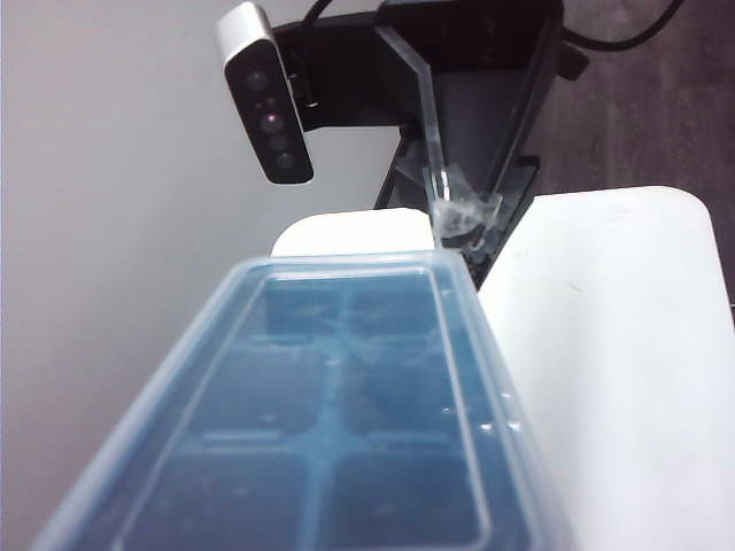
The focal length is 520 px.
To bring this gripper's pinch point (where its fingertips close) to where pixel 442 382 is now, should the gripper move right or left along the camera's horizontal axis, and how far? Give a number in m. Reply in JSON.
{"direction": "right", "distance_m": 0.028}

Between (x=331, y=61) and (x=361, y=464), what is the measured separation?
0.162m

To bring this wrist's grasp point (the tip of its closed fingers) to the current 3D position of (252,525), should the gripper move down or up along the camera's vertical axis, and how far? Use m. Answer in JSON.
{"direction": "down", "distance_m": 0.023}

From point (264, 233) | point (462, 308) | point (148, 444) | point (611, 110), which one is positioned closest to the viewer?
point (148, 444)

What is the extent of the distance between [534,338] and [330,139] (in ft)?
3.604

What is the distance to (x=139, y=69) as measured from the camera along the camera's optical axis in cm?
83.5

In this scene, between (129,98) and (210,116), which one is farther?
(210,116)

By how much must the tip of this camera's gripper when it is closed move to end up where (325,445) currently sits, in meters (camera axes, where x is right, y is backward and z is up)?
(-0.005, -0.044, -0.007)

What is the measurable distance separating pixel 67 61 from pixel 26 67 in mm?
62

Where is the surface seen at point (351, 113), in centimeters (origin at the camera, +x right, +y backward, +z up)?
(-1.1, -23.3, 7.3)

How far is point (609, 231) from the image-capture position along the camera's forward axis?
0.492 meters

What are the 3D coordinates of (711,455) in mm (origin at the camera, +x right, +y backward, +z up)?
(218, -341, -117)

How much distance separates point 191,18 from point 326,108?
85.9 cm

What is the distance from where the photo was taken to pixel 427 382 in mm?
149

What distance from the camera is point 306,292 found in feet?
0.555

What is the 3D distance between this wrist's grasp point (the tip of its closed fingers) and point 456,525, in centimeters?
4.9

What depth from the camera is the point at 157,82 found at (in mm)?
869

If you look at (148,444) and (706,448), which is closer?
(148,444)

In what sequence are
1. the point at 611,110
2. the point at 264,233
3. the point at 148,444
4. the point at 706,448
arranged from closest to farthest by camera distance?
the point at 148,444 → the point at 706,448 → the point at 264,233 → the point at 611,110

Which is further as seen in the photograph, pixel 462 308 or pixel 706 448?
pixel 706 448

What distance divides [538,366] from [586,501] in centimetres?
10.8

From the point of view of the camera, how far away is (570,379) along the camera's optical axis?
407mm

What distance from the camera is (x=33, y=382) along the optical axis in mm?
683

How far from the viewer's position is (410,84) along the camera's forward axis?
0.178 meters

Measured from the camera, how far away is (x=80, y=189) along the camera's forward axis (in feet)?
2.443

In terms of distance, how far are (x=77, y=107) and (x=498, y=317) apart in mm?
658

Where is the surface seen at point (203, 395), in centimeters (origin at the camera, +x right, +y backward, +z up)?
(-4.9, -14.8, -3.4)
